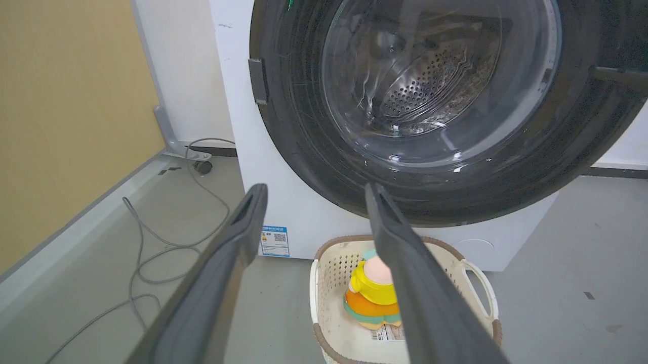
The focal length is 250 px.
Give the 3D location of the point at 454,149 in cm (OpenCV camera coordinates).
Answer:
(23.8, -4.9, 44.1)

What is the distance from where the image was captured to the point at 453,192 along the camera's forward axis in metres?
0.438

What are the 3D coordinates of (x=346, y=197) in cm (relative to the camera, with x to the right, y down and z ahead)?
(4.4, 3.9, 46.3)

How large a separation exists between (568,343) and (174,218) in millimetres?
1085

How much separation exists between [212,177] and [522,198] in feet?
3.233

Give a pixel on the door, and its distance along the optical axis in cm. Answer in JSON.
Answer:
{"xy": [440, 101], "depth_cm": 43.5}

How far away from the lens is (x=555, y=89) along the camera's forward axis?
34.1 centimetres

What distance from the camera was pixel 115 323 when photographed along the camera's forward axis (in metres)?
0.535

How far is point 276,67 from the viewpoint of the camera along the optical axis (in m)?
0.345

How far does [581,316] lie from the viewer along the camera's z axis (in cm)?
53.3

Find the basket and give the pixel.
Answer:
[476,283]

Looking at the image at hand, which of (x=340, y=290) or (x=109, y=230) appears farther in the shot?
(x=109, y=230)

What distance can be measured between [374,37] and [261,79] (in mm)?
186

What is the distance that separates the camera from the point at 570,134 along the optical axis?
1.140ft

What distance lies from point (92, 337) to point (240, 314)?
32.2cm

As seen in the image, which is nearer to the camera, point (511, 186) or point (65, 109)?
point (511, 186)

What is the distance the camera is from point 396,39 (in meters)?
0.380

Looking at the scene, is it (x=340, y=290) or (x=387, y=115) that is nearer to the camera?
(x=387, y=115)

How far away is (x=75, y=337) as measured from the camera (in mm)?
505
